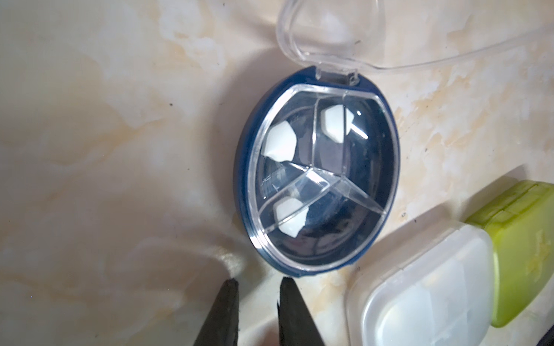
Checking: how far is pixel [269, 118] from my camera right now?
Answer: Depth: 8.1 cm.
Estimate the distance from the camera to pixel [85, 330].
Answer: The camera is 7.4 cm from pixel [85, 330].
What distance separates pixel [455, 159] from the camera?
Answer: About 16.6 cm from the camera.
Would you say pixel [426, 37] or pixel [200, 213] is farther from the camera?
Answer: The more distant is pixel [426, 37].
Given 5 cm, is pixel [232, 286] nearer the camera than that?
Answer: no
